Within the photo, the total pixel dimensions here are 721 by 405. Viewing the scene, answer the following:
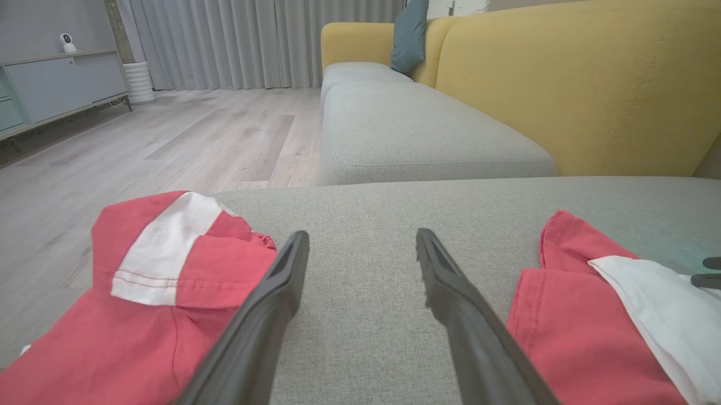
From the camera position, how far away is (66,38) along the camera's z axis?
6.583 feet

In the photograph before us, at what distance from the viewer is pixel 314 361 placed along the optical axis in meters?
0.192

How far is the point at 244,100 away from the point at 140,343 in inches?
122.86

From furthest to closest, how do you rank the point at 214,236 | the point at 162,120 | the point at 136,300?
1. the point at 162,120
2. the point at 214,236
3. the point at 136,300

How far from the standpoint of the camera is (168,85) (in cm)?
329.1

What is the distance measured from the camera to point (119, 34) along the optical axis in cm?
243.1

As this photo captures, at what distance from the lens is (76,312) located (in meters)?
0.204

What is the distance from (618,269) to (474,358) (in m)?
0.260

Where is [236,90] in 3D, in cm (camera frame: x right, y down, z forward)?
(-151.6, -153.3, 333.3)

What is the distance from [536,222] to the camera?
1.063ft

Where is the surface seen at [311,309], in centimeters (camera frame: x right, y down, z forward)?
(-4.0, 7.8, 22.6)

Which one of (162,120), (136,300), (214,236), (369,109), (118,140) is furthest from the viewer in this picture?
(162,120)

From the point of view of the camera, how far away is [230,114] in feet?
7.497

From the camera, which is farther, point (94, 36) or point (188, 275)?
point (94, 36)

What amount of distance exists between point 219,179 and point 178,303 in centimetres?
123.9

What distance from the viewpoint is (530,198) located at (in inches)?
15.02

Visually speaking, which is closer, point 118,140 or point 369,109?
point 369,109

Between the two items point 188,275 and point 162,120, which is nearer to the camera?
point 188,275

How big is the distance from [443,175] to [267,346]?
586 mm

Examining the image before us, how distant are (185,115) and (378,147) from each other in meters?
2.322

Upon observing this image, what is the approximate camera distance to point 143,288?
0.581 feet

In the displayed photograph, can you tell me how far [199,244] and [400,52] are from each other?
6.357 ft

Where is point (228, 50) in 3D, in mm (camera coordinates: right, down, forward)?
(-1550, -1937, 3161)
